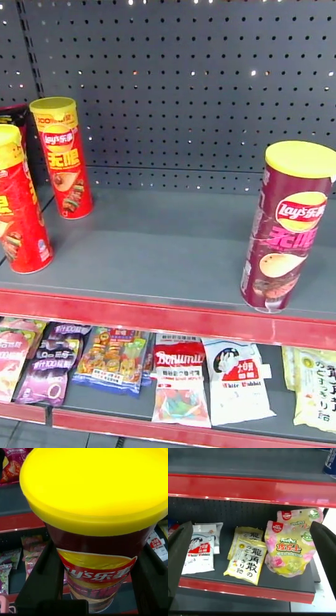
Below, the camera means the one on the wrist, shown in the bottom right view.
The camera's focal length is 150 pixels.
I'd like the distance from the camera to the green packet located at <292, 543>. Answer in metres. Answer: 0.500 metres from the camera.
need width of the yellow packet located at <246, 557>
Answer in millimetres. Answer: About 115 millimetres across.
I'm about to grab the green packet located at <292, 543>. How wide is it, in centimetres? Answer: Probably around 15.6 centimetres.
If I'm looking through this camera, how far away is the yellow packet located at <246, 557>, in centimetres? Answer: About 61.2 centimetres.
